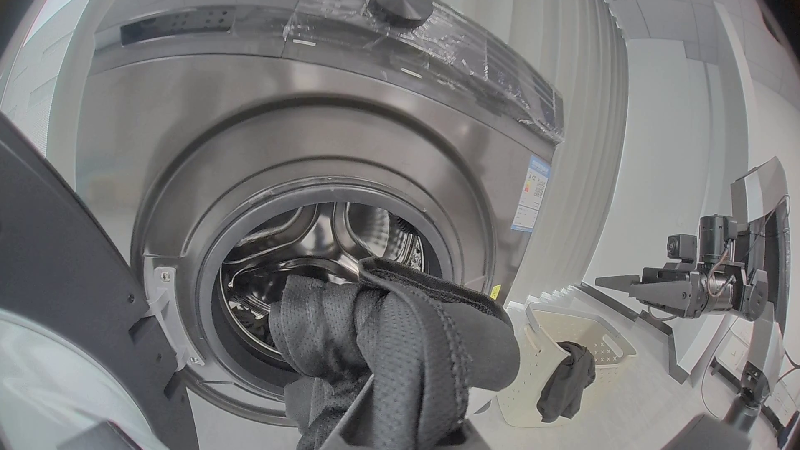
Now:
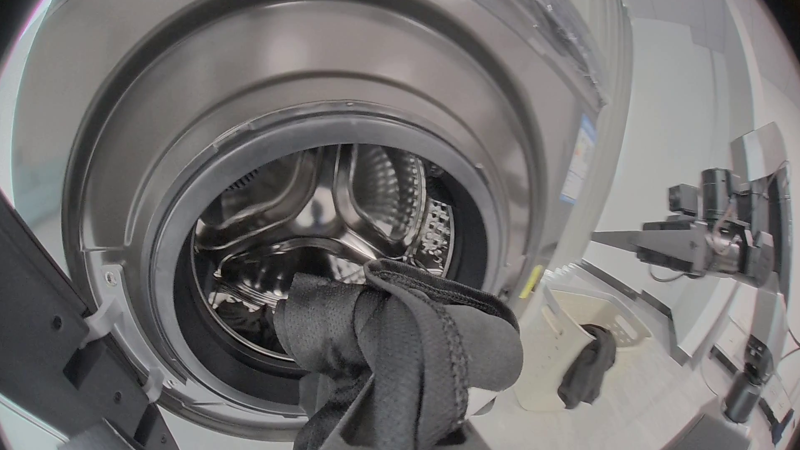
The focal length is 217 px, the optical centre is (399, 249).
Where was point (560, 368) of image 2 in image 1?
[538, 384]
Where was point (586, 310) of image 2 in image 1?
[572, 329]
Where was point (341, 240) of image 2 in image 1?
[339, 261]
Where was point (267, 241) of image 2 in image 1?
[275, 260]
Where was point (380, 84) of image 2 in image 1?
[351, 163]
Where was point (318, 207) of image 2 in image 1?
[320, 232]
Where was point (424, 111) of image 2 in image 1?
[382, 178]
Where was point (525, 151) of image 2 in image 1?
[473, 200]
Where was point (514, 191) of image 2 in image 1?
[462, 226]
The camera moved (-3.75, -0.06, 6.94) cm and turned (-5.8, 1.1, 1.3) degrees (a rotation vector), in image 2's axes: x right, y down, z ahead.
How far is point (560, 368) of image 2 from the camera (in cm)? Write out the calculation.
Same point in image 1: (538, 384)
Lens distortion: too large to triangulate
Estimated depth: about 43.2 cm
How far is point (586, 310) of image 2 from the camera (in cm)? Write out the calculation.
Same point in image 1: (572, 329)
Lens distortion: too large to triangulate
Estimated depth: about 61.3 cm
